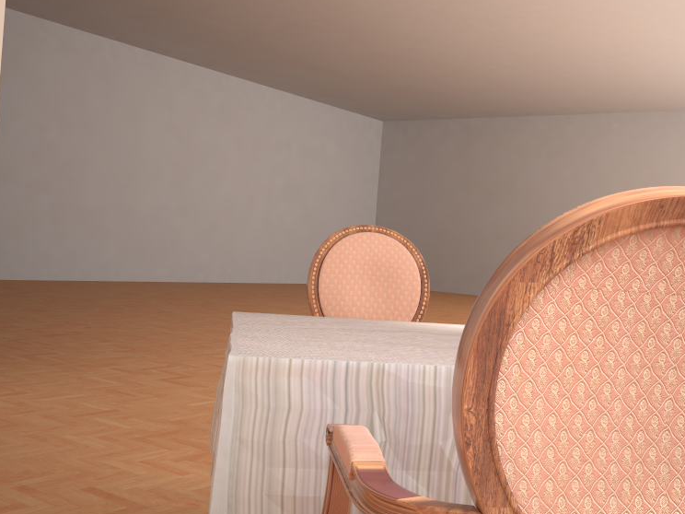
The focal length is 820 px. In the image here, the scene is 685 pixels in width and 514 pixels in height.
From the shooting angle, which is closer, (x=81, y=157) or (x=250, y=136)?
(x=81, y=157)

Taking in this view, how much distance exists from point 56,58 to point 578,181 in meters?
10.2

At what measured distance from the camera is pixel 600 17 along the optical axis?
10.2 meters

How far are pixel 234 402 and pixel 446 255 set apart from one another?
17.6 metres

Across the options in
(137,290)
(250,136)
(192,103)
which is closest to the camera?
(137,290)

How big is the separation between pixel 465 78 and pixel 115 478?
1249 centimetres

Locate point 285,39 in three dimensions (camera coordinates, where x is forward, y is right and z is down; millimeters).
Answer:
(12672, -871, -3368)

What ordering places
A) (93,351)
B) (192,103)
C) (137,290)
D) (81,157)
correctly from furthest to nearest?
(192,103) → (81,157) → (137,290) → (93,351)

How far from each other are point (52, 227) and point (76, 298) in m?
3.47

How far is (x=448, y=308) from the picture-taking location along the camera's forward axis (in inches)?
518

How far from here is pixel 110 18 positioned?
12384 millimetres

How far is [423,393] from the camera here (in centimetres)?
128

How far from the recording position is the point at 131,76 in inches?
554

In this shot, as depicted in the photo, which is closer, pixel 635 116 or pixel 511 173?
pixel 635 116

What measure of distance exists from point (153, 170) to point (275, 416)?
1382 cm

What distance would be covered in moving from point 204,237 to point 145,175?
177 centimetres

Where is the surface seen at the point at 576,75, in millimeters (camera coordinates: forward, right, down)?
(13351, 3898, -3027)

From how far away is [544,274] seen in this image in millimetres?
709

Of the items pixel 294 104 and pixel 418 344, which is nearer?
pixel 418 344

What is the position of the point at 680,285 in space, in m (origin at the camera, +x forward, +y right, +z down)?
(0.74, 0.31, 0.03)

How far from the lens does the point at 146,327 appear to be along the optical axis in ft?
24.7

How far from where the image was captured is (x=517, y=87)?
14.8 meters

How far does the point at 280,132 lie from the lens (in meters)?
17.1
